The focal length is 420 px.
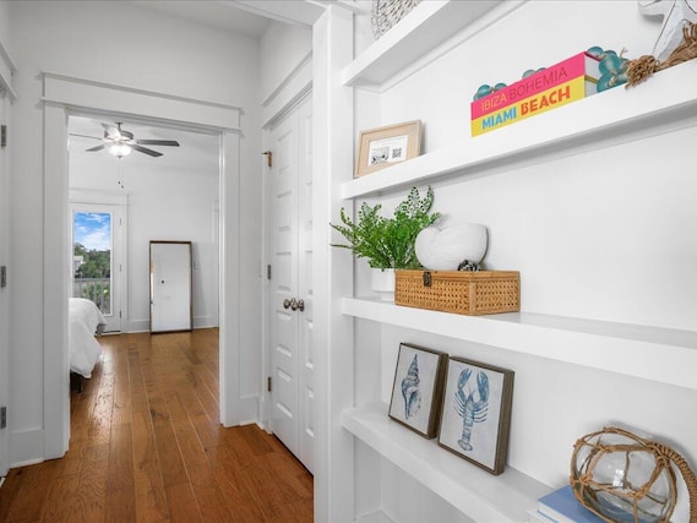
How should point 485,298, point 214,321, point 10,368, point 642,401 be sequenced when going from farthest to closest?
point 214,321, point 10,368, point 485,298, point 642,401

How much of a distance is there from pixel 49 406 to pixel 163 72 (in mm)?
2125

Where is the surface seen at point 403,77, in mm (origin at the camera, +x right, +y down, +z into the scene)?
(187, -622, 1415)

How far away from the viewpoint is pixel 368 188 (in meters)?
1.31

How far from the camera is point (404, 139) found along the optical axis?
1306mm

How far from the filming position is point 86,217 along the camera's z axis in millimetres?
6307

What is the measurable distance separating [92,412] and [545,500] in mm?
3337

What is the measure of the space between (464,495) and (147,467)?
202 cm

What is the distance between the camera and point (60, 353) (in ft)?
7.97

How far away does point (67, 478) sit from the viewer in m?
2.21

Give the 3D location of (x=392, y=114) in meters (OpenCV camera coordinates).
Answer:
(0.16, -0.52, 1.48)

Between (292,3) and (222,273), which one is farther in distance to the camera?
(222,273)

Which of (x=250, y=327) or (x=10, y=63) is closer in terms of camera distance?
(x=10, y=63)

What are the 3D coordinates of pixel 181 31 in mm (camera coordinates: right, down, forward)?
(-1096, -1515, 2762)

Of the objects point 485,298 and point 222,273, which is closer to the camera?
point 485,298

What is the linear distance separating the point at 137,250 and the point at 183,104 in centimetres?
457

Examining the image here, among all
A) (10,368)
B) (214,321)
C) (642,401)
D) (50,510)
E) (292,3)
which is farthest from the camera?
(214,321)

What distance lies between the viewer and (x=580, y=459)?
0.83 metres

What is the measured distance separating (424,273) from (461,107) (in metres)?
0.50

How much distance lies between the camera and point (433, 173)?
1.06 meters

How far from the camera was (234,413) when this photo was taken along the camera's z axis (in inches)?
114

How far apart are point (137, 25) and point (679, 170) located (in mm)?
3014

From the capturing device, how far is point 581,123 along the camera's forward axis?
731 mm
